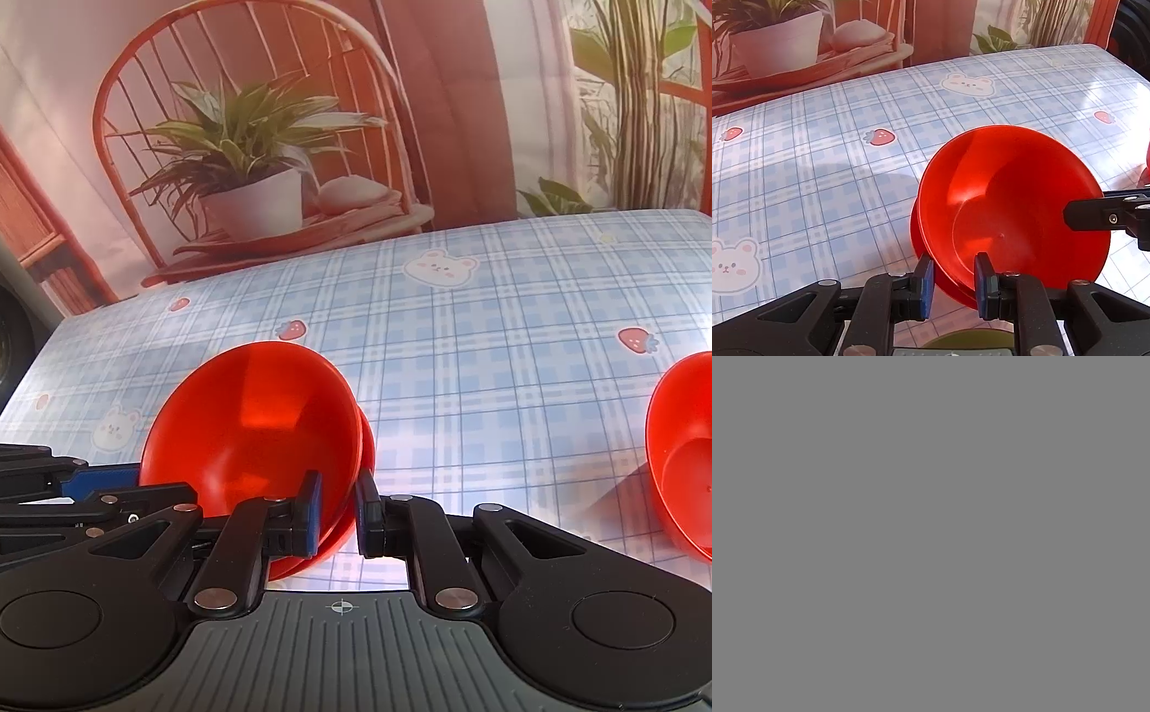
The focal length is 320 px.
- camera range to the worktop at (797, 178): 28.2cm
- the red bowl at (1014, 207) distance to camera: 21.8cm
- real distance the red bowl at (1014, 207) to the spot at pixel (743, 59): 44.0cm
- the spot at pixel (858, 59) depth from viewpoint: 49.6cm
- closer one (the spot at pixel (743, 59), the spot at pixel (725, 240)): the spot at pixel (725, 240)
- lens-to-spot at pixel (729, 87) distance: 41.9cm
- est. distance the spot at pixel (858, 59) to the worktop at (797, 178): 29.1cm
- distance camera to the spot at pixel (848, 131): 32.5cm
